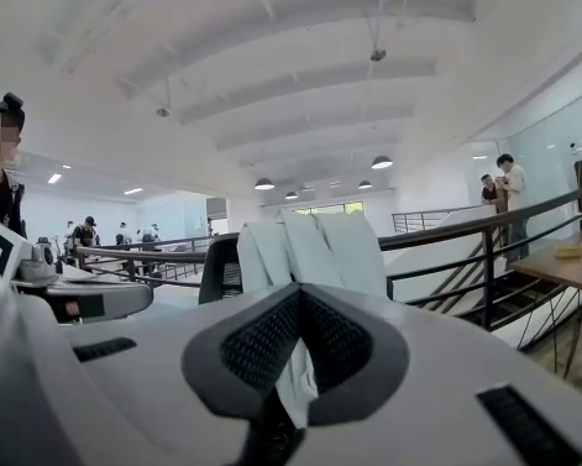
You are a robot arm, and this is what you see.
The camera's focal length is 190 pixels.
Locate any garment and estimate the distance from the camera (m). <323, 250>, 0.23 m
